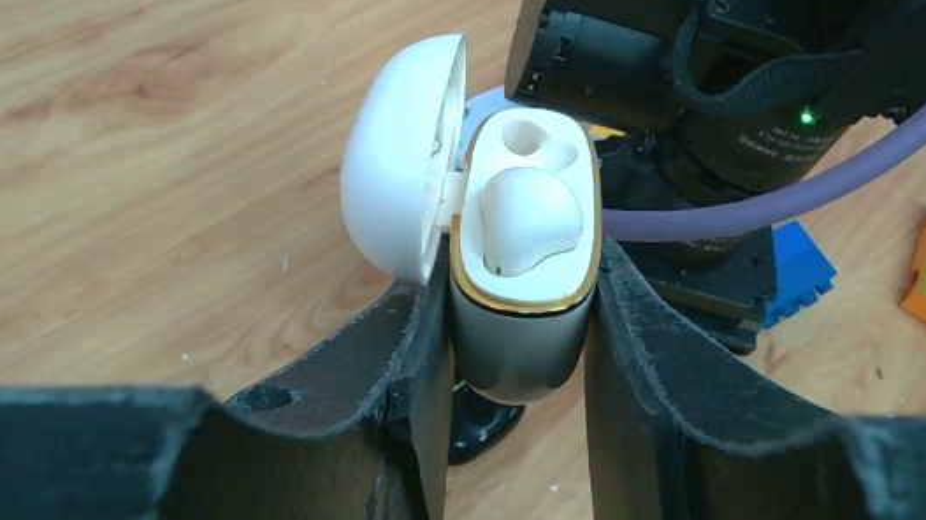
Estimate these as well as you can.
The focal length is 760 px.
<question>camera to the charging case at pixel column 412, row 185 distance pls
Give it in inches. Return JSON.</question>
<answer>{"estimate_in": 4.0}</answer>
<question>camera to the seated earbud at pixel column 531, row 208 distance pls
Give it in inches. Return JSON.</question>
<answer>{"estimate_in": 4.2}</answer>
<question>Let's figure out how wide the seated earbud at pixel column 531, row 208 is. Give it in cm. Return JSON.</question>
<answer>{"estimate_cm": 1.4}</answer>
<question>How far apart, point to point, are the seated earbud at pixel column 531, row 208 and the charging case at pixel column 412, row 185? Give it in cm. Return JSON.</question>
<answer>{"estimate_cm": 1.7}</answer>
